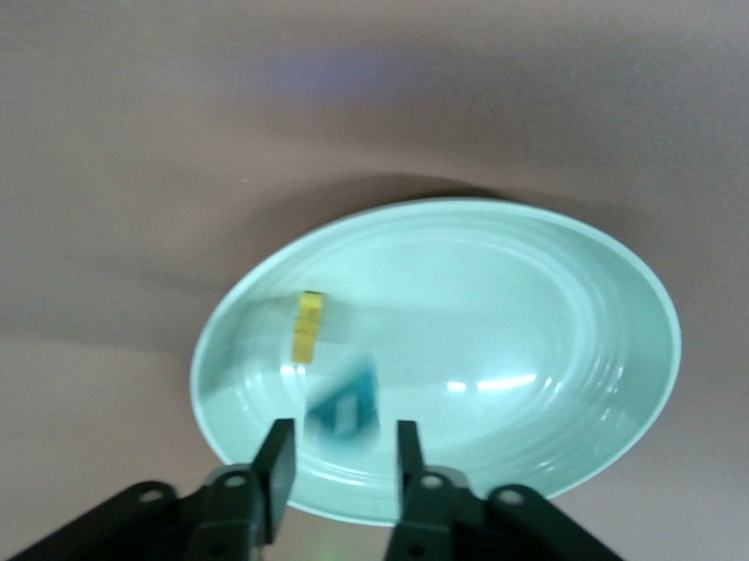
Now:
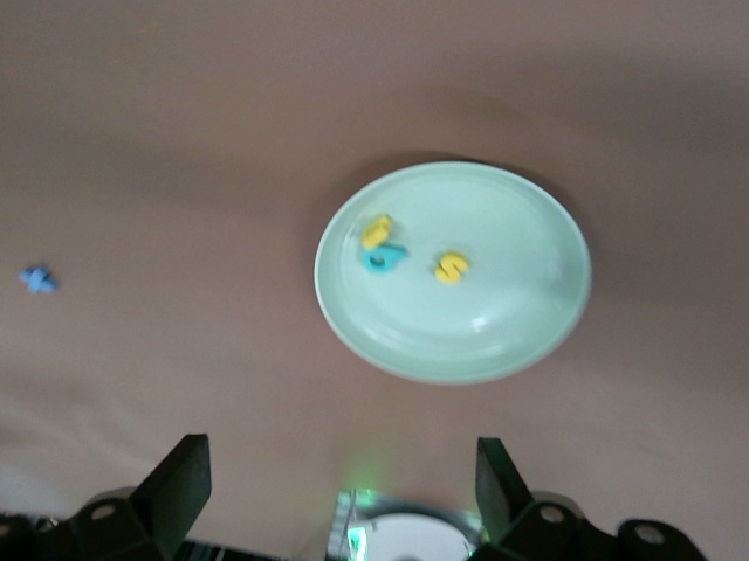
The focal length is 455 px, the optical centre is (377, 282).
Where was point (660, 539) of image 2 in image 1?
on the gripper
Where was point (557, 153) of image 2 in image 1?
[629, 173]
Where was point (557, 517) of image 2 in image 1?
on the gripper
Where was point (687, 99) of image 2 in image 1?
out of view
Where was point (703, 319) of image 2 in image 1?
out of view
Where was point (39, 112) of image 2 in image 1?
out of view
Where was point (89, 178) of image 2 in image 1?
out of view
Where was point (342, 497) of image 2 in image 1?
out of view
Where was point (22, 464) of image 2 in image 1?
out of view
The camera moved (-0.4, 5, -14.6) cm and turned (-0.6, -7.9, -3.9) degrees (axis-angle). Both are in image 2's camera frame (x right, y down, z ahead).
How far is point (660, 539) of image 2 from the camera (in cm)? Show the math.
Same point in image 1: it moves with the camera, so can't triangulate
Depth ≈ 9.3 cm
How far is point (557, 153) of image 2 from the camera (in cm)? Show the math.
Same point in image 1: (629, 173)
Lens distortion: small
Corrected for the turn = (629, 173) rotated by (0.6, 7.9, 3.9) degrees = (727, 179)
Disparity in x = 727 − 557 = 170 px
Pixels from centre = 727 − 377 = 350 px
Depth = (focal length × move right − pixels from centre × move ahead) / disparity = (455 × (-0.4) − 350 × (-14.6)) / 170 = (-182 − (-5110)) / 170 = 4928 / 170 = 29.0 cm
